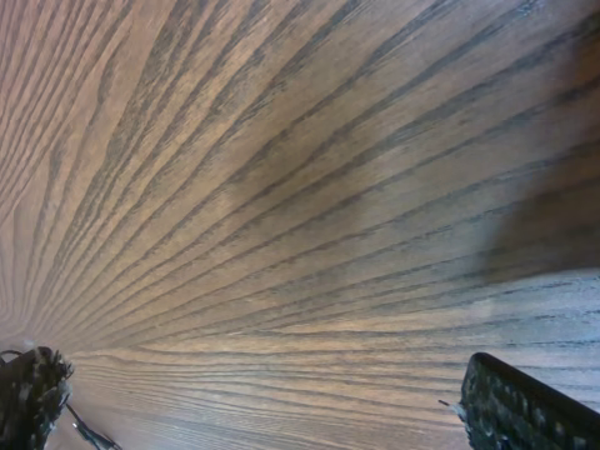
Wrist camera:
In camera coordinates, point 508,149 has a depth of 3.5 in.
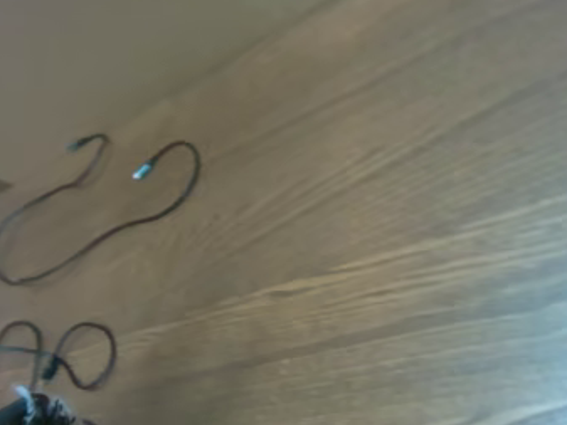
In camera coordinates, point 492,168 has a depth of 19.3 in.
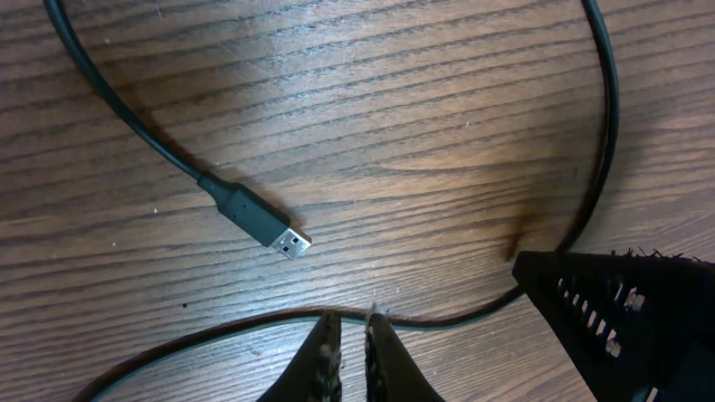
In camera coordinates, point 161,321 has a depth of 5.9 in.
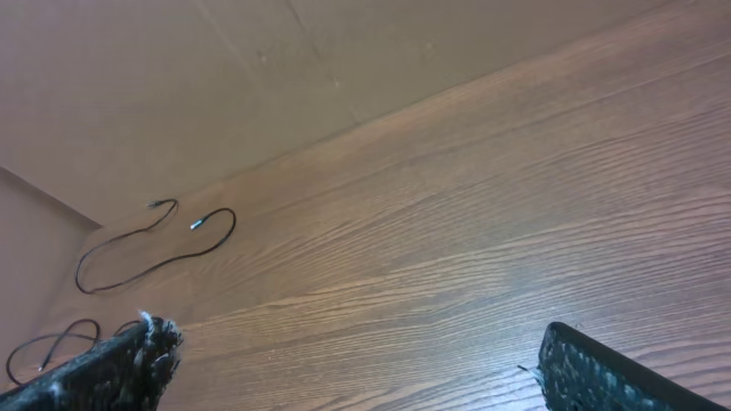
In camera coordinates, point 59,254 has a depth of 39.2 in.
